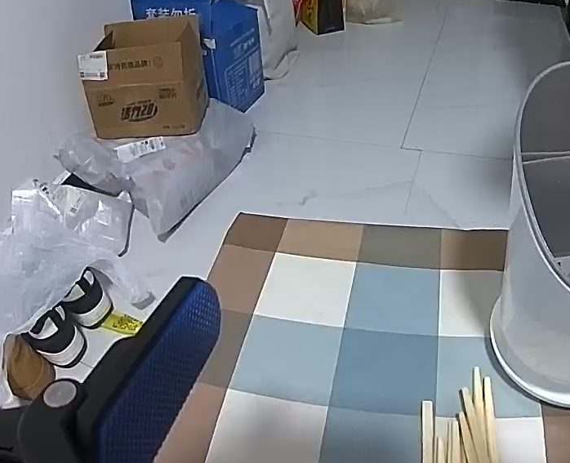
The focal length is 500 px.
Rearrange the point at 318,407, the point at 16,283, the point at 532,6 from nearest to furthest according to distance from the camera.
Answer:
the point at 318,407 < the point at 16,283 < the point at 532,6

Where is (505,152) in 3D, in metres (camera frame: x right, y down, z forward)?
(0.550, -0.194, 1.167)

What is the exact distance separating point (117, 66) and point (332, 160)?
0.563 metres

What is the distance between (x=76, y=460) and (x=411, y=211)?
1.035 m

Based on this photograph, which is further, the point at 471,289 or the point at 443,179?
the point at 443,179

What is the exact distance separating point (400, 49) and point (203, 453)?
5.516ft

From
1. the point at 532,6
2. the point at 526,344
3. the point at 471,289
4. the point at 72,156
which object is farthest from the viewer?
the point at 532,6

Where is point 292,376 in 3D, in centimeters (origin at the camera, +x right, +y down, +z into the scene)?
(0.1, 9.2, 31.4)

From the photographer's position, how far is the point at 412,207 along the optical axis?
106.1 centimetres

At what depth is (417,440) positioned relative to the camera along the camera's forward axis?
267mm

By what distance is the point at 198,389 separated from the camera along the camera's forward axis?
31.3 cm

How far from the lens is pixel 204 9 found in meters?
1.167

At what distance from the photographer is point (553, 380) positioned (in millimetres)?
249

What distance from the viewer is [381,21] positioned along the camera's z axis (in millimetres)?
1921

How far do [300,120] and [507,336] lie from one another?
45.87 inches

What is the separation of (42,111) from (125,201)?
27.8 centimetres

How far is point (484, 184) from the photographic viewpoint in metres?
1.086

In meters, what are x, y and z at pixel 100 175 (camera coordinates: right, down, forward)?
(-0.428, -0.108, 1.093)

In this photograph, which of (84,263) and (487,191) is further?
(487,191)

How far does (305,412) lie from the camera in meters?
0.293

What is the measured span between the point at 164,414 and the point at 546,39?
2.077 metres

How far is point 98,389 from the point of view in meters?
0.080

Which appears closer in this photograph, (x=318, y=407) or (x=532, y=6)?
(x=318, y=407)
